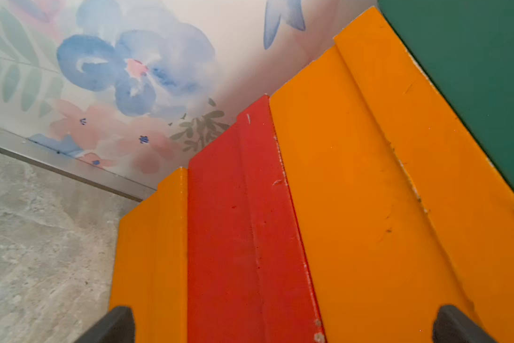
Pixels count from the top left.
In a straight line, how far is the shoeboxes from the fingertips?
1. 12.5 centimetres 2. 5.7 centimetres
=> 1
